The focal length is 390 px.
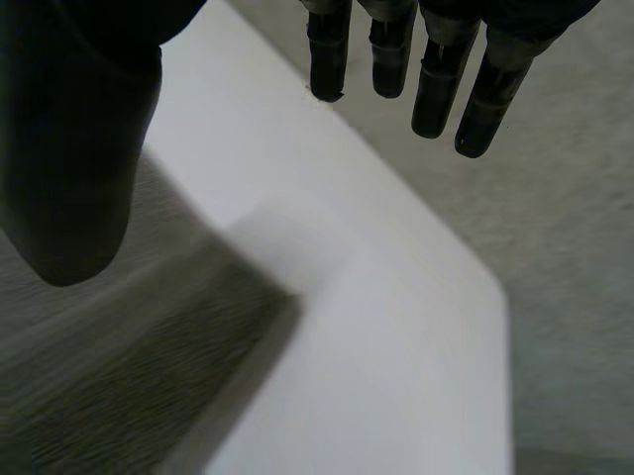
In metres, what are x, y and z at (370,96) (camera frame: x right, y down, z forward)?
(0.092, -0.220, 0.622)

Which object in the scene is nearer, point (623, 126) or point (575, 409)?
point (623, 126)

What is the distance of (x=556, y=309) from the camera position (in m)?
0.643

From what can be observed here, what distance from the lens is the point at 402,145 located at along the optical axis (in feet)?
2.083

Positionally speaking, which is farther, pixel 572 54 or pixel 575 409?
pixel 575 409

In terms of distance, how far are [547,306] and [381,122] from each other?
412 mm

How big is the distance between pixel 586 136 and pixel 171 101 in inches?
21.33

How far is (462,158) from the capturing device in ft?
1.990

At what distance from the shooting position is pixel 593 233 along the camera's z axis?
1.876ft

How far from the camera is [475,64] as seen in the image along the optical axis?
0.547 m

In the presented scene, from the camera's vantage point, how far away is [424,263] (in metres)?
0.566

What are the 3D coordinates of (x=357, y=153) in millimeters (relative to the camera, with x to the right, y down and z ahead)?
(69, -127, 616)

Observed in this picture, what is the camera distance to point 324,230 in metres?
0.486

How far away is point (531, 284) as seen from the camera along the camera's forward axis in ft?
2.112

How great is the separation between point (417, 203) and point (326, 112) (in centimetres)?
20.9

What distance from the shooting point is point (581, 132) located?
528 mm

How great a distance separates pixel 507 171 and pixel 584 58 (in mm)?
169

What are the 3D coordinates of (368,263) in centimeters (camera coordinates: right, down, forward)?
(6.9, 3.8, 49.9)

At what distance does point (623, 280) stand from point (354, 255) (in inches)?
16.81

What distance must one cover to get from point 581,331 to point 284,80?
2.075 feet
